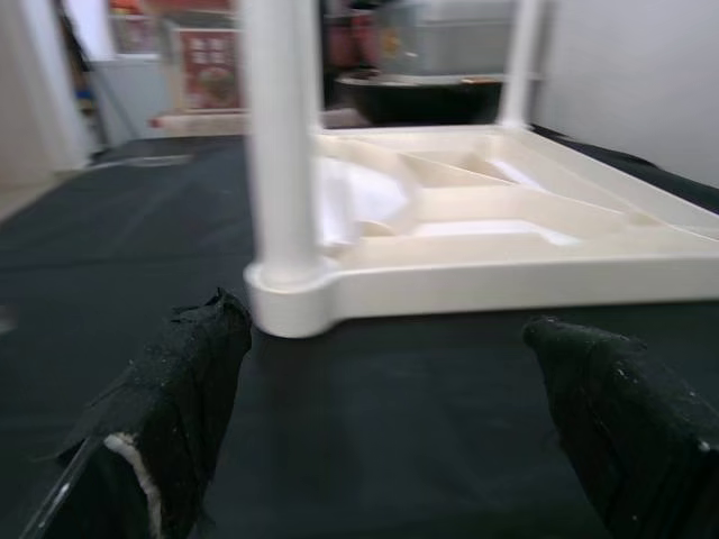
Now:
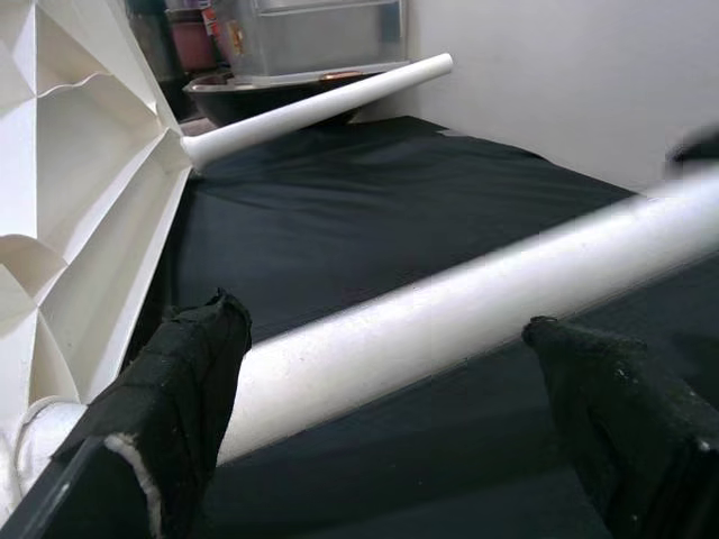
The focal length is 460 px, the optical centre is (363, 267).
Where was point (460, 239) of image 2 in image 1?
hidden
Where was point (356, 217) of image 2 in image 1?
hidden
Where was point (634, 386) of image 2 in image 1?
on the gripper
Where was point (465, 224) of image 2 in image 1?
hidden
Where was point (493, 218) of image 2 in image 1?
hidden
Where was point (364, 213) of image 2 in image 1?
hidden
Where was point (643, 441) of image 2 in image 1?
on the gripper
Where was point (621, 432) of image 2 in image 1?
on the gripper
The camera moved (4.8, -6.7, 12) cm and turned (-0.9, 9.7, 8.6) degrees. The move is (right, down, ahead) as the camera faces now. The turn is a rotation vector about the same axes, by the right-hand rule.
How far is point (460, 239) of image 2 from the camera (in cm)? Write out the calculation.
Same point in image 1: hidden, so can't triangulate
Depth ≈ 39.0 cm
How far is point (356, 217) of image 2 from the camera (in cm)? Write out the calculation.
Same point in image 1: hidden, so can't triangulate
Depth ≈ 44.5 cm
